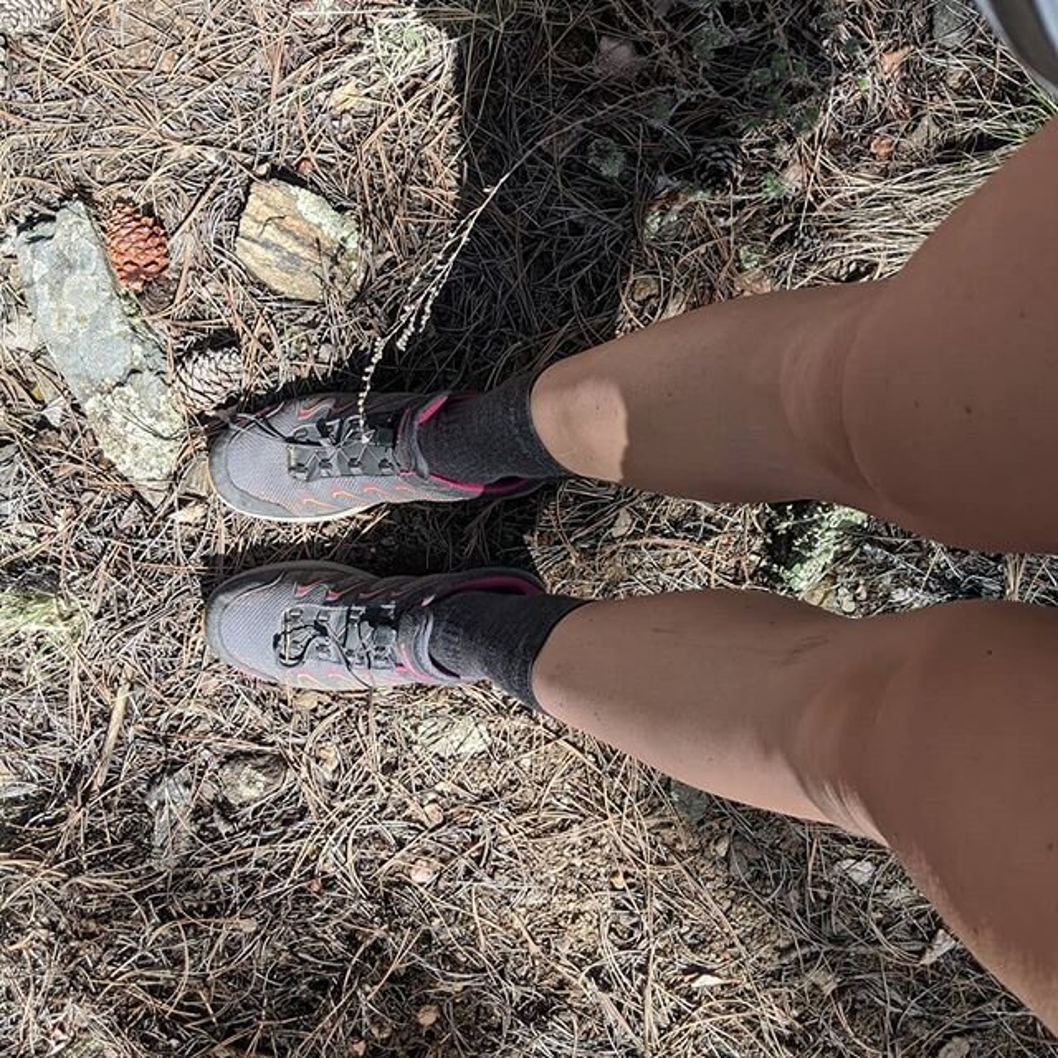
### I need to know: is the shoelace seen at <339, 637> over 80 cm from the camera? Answer yes or no.
Yes

### Need depth of the shoe with pink accent seen at <338, 625> from the camera. (in centimetres)
113.6 cm

### The ankle sock seen at <488, 437> is how far from the camera, in centimetres?
103.9 cm

### i need the depth for the sock cuff seen at <498, 637>
(in centimetres)
101.5 cm

